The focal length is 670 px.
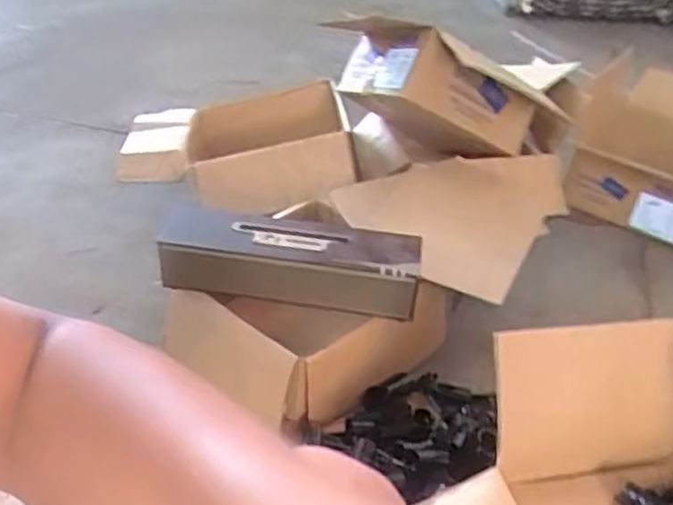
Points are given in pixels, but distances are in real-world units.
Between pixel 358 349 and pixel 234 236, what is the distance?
0.252m

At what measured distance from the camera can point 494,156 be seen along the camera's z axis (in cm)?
144.5

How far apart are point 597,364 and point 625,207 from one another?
0.787 m

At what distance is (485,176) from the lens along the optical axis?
1.315m

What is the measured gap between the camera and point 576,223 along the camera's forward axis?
4.785ft

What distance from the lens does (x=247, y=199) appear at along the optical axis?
1394 millimetres

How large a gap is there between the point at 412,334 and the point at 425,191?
1.036 feet

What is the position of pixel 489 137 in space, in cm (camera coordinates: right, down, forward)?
(31.6, -23.9, 142.1)

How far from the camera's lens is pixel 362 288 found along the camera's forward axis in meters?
0.958

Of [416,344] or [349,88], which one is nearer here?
[416,344]

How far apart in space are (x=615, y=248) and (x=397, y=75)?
1.822 feet

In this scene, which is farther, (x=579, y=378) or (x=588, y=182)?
(x=588, y=182)

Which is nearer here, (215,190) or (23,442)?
(23,442)

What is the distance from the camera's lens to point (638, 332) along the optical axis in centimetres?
77.2

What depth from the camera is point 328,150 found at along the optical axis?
1.362 meters

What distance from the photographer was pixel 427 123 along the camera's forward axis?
1.448 m

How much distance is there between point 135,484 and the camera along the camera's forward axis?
246mm

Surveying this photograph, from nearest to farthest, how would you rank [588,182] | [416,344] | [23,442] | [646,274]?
[23,442], [416,344], [646,274], [588,182]

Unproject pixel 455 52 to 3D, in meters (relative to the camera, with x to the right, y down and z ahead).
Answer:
(0.228, -0.386, 1.318)

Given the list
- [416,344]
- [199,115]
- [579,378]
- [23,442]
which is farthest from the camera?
[199,115]

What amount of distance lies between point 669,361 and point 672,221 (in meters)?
0.743

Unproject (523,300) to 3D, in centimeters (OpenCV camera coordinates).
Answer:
(36.8, 9.5, 135.6)

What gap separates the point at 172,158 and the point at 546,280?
0.806m
